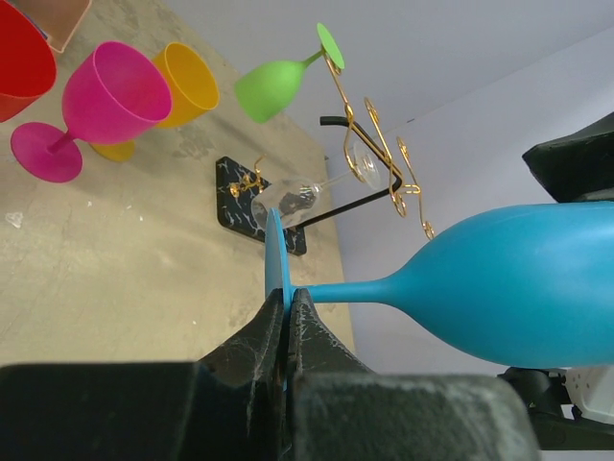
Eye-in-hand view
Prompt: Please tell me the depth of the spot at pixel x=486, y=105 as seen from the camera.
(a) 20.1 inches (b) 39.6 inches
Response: b

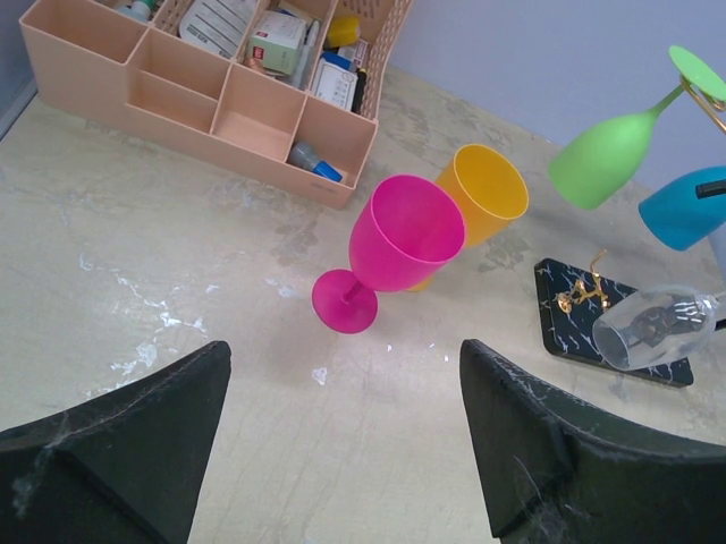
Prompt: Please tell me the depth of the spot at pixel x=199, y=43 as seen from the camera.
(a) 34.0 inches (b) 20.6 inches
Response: b

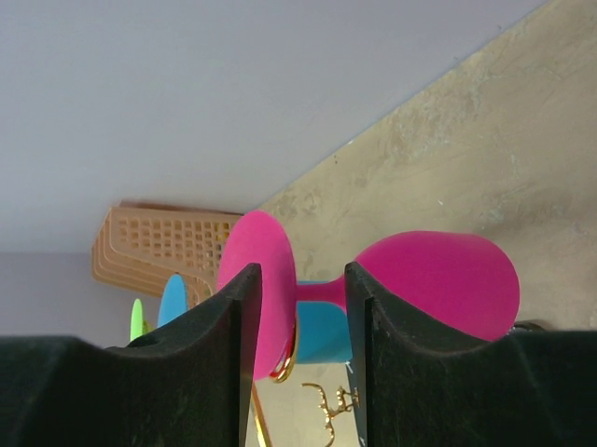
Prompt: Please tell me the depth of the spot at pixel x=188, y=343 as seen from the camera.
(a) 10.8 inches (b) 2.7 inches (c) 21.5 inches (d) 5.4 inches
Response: b

